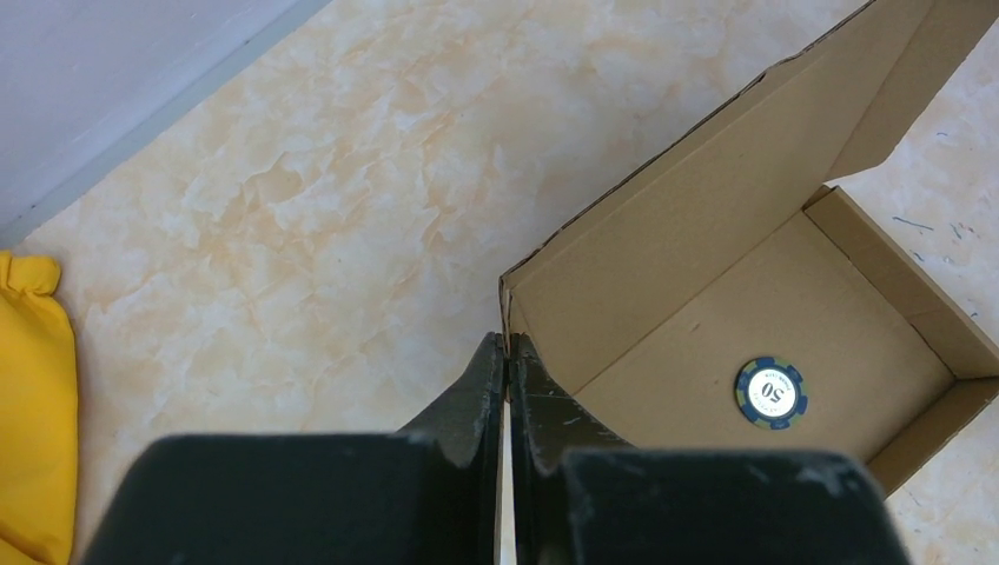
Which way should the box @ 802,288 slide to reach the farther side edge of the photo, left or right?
left

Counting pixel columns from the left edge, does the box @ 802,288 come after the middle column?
yes

